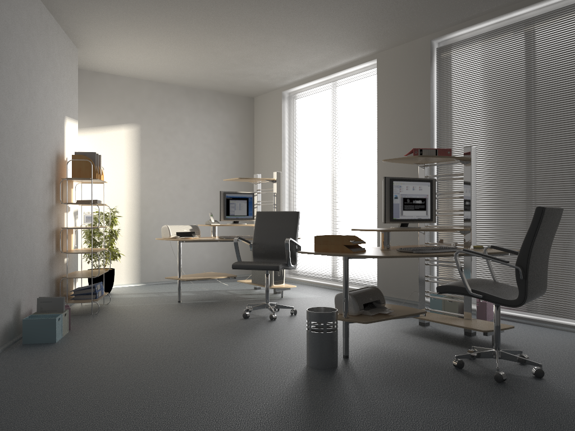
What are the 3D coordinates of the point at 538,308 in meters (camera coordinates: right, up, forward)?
(2.31, -0.85, 4.58)

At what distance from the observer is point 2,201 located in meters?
3.73

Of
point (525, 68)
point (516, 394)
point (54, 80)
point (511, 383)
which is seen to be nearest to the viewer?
point (516, 394)

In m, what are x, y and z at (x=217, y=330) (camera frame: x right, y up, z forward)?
(-0.61, -1.00, 4.31)

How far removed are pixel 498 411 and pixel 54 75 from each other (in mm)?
4868

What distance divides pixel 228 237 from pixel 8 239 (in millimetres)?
2434

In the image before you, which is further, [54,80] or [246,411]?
[54,80]

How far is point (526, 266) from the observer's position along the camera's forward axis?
2.89 metres

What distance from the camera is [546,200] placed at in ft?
14.8

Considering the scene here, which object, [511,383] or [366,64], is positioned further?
[366,64]

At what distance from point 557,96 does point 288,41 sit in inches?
112

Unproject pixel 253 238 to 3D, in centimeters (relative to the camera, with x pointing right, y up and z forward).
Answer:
(-36, -24, 526)

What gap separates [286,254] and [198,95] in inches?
157

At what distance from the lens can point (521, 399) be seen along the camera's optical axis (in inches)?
106

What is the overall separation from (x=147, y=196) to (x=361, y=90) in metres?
3.39

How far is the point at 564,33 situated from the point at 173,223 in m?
5.49

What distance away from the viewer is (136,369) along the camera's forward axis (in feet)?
10.6

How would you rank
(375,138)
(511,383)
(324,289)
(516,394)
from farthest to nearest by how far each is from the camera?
(324,289) > (375,138) > (511,383) > (516,394)

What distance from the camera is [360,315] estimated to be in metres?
3.56

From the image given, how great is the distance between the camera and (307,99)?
7504mm

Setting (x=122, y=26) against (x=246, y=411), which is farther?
(x=122, y=26)

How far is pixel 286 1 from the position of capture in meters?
4.64

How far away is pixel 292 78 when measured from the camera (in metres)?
7.20
